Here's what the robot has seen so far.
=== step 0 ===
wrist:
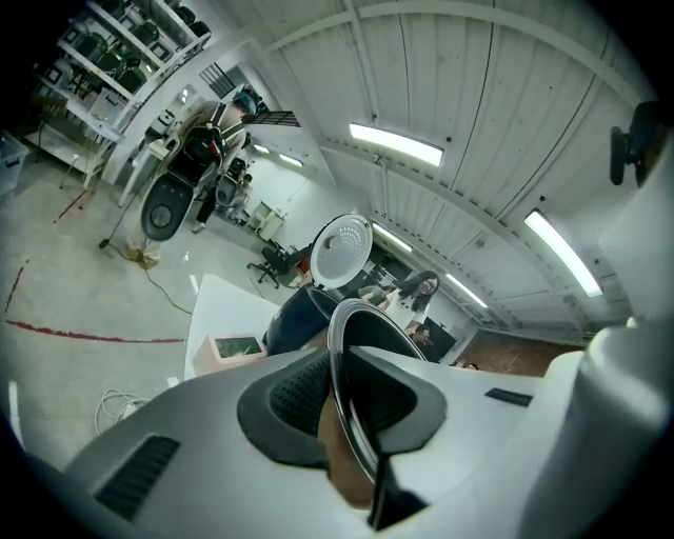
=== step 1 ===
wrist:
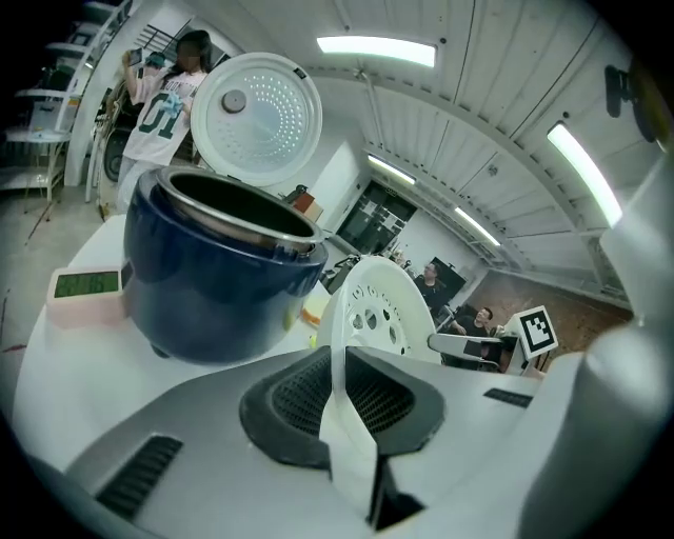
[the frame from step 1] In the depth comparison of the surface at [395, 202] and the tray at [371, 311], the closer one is the tray at [371, 311].
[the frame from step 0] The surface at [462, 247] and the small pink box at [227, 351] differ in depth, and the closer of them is the small pink box at [227, 351].
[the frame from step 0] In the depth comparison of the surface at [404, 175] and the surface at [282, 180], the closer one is the surface at [404, 175].
